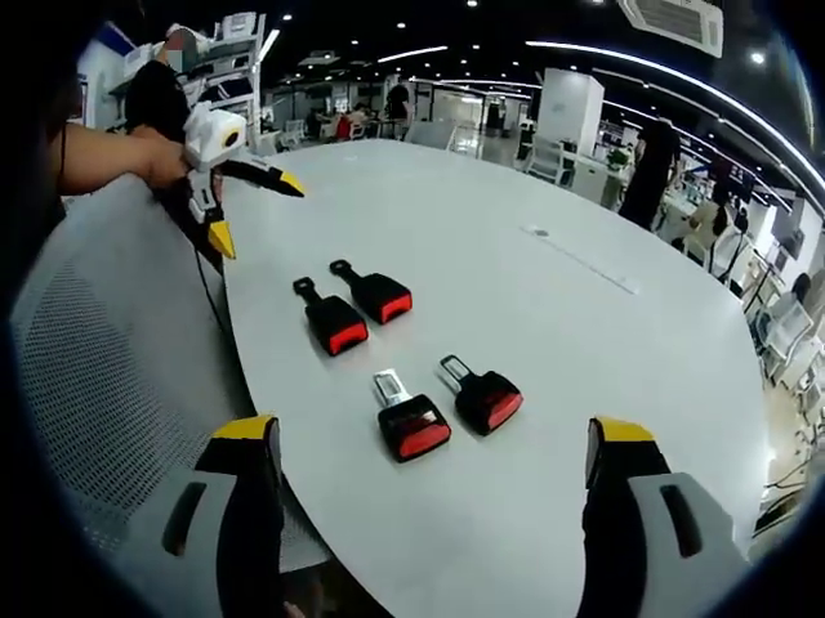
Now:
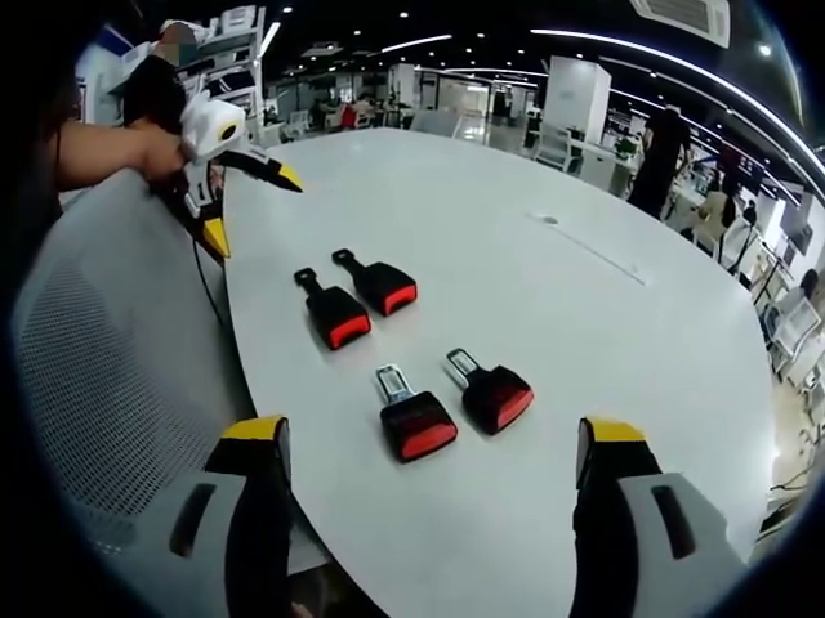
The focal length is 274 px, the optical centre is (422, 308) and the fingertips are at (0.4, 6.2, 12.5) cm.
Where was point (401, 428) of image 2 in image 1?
[398, 429]
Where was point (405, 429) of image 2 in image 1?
[402, 430]
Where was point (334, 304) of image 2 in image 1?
[332, 312]
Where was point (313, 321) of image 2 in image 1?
[313, 328]
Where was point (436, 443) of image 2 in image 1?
[431, 443]
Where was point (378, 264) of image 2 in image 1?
[374, 275]
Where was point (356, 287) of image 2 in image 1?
[353, 297]
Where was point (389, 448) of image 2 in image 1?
[387, 449]
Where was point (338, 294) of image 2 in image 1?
[336, 303]
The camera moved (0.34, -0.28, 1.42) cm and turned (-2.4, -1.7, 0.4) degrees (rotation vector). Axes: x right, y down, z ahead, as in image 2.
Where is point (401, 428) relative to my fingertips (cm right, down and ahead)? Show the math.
Same point in image 1: (398, 429)
Lens distortion: too large to triangulate
Depth by eye ≈ 19.2 cm
Right of the camera ≈ -1.6 cm
Down from the camera ≈ 9.1 cm
From the fingertips = (right, down, depth) − fingertips = (-1.6, 9.1, 19.2) − (0.4, 6.2, 12.5) = (-2.0, 2.9, 6.7) cm
Is that point where the fingertips would close? no
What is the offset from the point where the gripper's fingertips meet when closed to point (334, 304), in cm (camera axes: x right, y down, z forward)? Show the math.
Same point in image 1: (332, 312)
Lens distortion: small
With the camera's turn undone = (332, 312) rotated by (2.4, 1.7, -0.4) degrees = (341, 301)
Shift in x = 341 − 334 = 7 px, too small to triangulate
Depth by eye ≈ 27.8 cm
Right of the camera ≈ -9.3 cm
Down from the camera ≈ -0.4 cm
From the fingertips = (right, down, depth) − fingertips = (-9.3, -0.4, 27.8) − (0.4, 6.2, 12.5) = (-9.7, -6.6, 15.3) cm
Is that point where the fingertips would close? no
